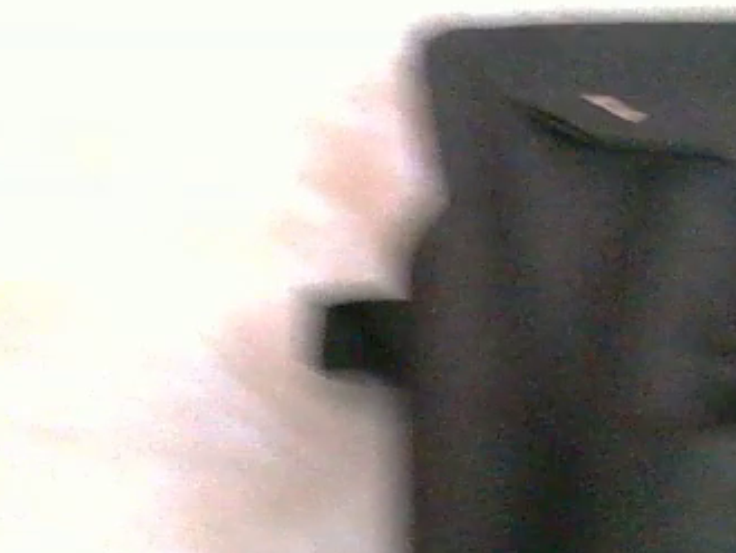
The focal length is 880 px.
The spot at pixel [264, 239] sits 14.6 inches from the camera.
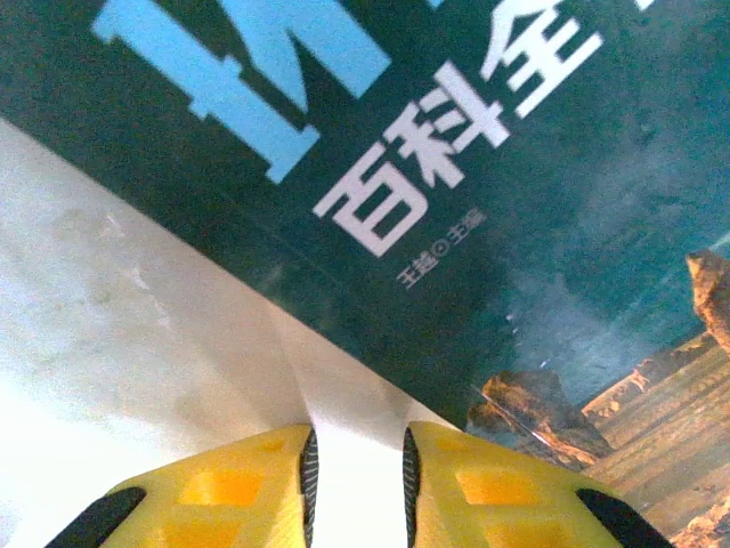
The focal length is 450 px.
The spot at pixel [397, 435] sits 3.6 inches from the camera.
